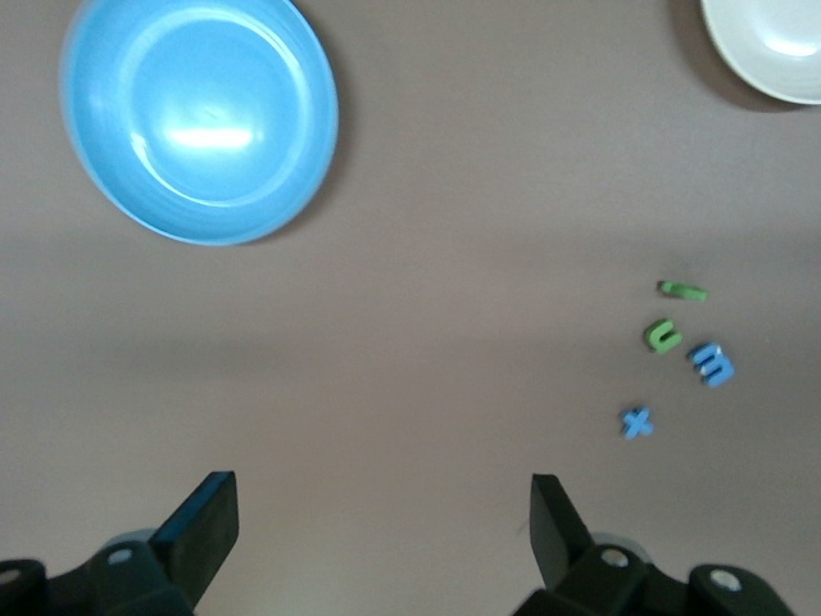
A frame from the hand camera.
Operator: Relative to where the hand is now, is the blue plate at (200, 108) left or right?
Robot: left
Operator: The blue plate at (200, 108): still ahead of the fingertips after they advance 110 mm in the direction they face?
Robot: Yep
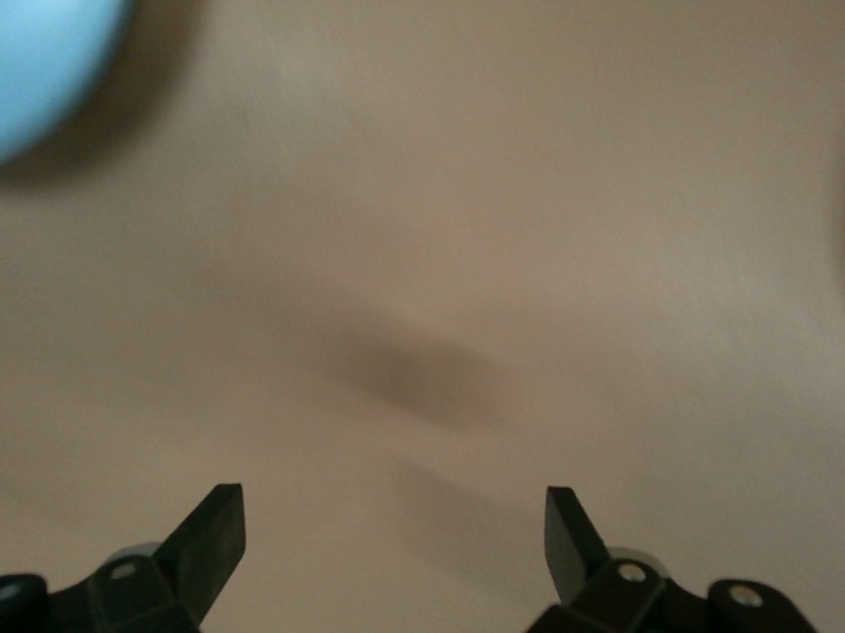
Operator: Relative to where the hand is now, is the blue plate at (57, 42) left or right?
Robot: left
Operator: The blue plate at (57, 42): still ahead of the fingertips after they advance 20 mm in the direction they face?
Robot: Yep
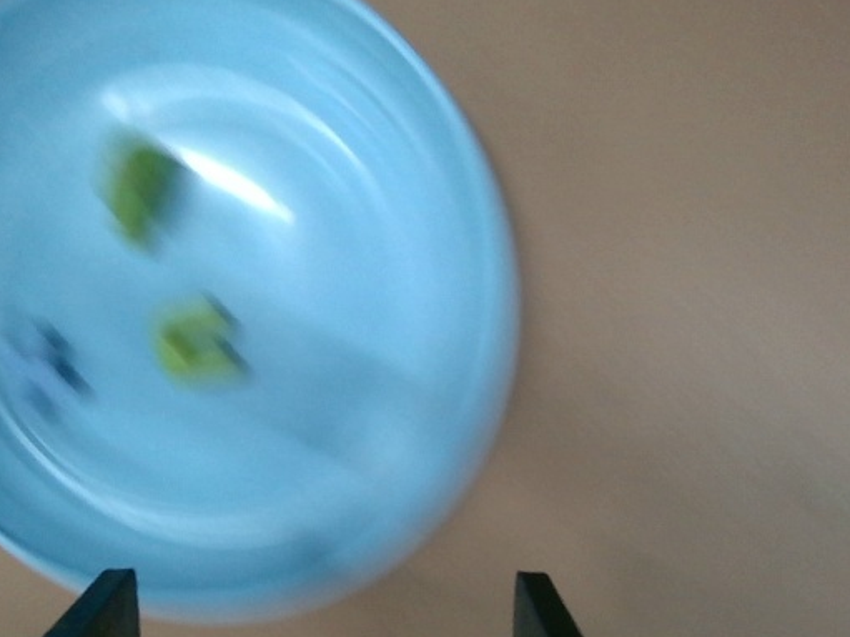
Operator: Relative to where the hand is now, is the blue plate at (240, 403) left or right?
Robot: left
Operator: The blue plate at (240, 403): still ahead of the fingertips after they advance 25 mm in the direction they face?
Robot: Yep
